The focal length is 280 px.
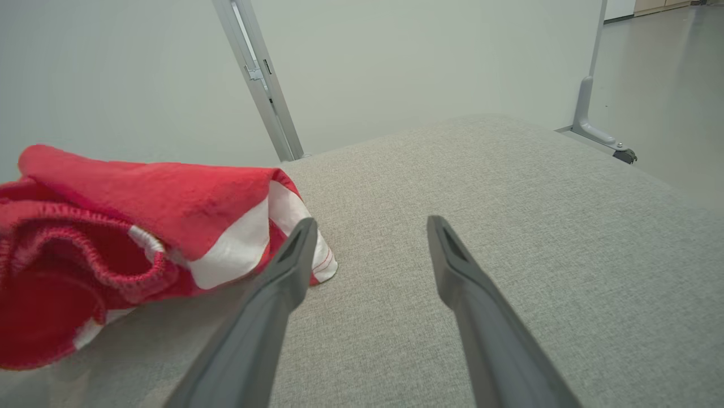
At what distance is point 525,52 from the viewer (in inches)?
29.93

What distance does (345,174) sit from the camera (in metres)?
0.364

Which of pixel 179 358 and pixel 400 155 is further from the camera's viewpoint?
pixel 400 155

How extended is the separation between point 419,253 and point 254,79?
2.033ft

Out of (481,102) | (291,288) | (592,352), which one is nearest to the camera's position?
(291,288)

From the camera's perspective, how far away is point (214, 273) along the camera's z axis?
0.183 metres

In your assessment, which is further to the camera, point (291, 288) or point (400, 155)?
point (400, 155)

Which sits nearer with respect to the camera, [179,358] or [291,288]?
[291,288]

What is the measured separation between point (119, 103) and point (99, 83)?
53mm

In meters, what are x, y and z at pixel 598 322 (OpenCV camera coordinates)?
(0.149, 0.075, 0.168)

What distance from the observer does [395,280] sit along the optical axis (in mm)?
216

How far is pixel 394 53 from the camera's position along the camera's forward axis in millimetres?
695

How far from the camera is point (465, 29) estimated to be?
699mm

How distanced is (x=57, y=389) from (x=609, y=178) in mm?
508

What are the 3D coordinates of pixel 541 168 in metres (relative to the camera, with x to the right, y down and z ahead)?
(0.197, -0.038, 0.300)

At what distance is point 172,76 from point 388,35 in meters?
0.511

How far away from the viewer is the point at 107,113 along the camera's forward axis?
61.3 centimetres

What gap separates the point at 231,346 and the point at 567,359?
0.187 meters

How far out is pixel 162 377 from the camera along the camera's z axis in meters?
0.188

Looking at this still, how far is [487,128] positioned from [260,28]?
54.1 cm

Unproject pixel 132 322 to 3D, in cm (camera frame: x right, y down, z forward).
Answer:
(-19.5, 10.2, 23.0)

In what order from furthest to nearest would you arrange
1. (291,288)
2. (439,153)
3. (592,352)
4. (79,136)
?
(79,136)
(439,153)
(592,352)
(291,288)

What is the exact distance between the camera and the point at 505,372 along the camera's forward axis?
5.7 centimetres
